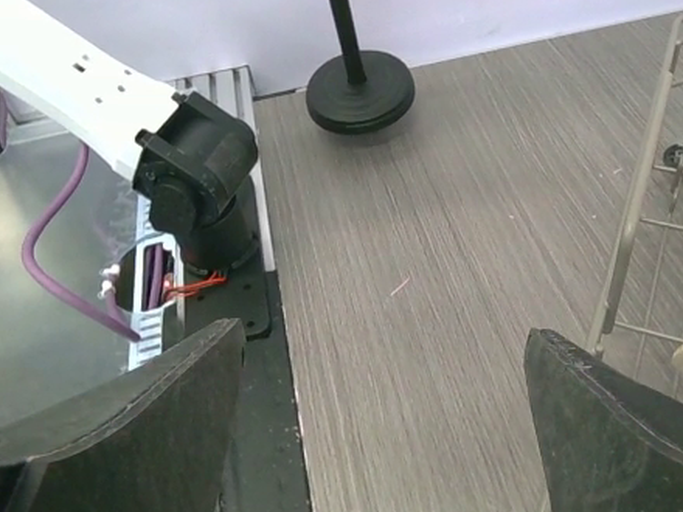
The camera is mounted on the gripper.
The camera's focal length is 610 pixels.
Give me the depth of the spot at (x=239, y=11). From the lens, the spot at (x=239, y=11) is about 28.4 in away.
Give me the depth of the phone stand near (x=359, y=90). From the lens, the phone stand near (x=359, y=90) is about 23.8 in away.
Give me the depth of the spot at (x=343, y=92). From the lens, the spot at (x=343, y=92) is about 24.0 in away.
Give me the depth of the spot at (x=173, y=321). From the lens, the spot at (x=173, y=321) is about 20.3 in away.
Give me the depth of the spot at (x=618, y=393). From the lens, the spot at (x=618, y=393) is about 3.7 in away.
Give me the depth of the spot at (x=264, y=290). From the lens, the spot at (x=264, y=290) is about 20.5 in away.
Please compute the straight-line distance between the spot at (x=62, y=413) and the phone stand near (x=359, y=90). The segment joining the spot at (x=62, y=413) and the phone stand near (x=359, y=90) has a length of 21.6 in.
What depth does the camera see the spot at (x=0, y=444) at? The z-distance from the camera to the spot at (x=0, y=444) is 3.0 in.
